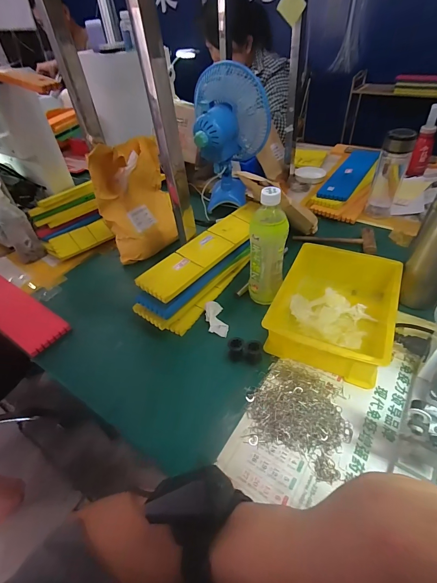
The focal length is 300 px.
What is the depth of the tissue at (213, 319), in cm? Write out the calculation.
Opposite edges: (211, 301), (221, 337)
Actual size across the line of sight ≈ 7.0 cm
Size in pixels = √((221 − 211)² + (337 − 301)²) = 37 px
Depth = focal length × actual size ÷ size in pixels = 300 × 7.0 ÷ 37 = 56.8 cm
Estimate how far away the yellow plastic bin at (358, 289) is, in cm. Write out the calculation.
Opposite edges: (267, 311), (391, 357)
Actual size across the line of sight ≈ 22.9 cm
Size in pixels = √((391 − 267)² + (357 − 311)²) = 132 px
Depth = focal length × actual size ÷ size in pixels = 300 × 22.9 ÷ 132 = 52.0 cm
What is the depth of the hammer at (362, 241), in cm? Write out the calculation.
Opposite edges: (293, 239), (375, 239)
Actual size across the line of sight ≈ 19.5 cm
Size in pixels = 375 − 293 = 82 px
Depth = focal length × actual size ÷ size in pixels = 300 × 19.5 ÷ 82 = 71.3 cm
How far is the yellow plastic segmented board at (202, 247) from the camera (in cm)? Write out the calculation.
Opposite edges: (142, 290), (256, 204)
Actual size across the line of sight ≈ 28.3 cm
Size in pixels = √((256 − 142)² + (290 − 204)²) = 143 px
Depth = focal length × actual size ÷ size in pixels = 300 × 28.3 ÷ 143 = 59.4 cm
